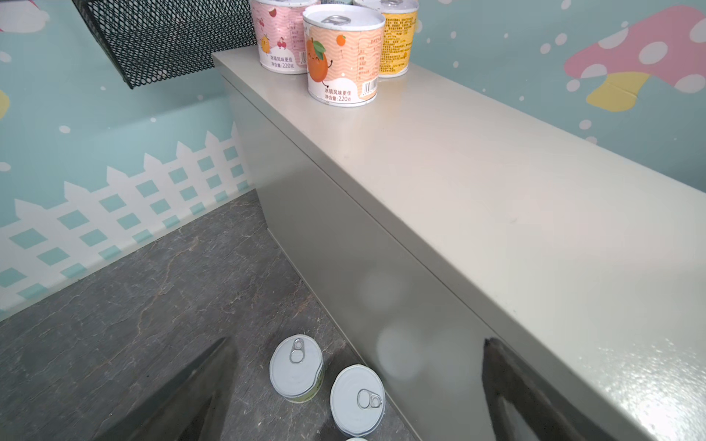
### Compute the distance between the fingertips and the yellow can at (400,15). I need it in centimetres. Round it.
Roughly 30 cm

### If the end effector travels 11 cm straight along where it's pointed, does it stop short of the pink-labelled can at (278,22)? Yes or no?
Yes

### In the wrist camera image, what side-to-side and up-down translation aligns the tool tip with the pink-labelled can at (278,22)? I need it in centimetres. Round it.
8 cm left, 14 cm up

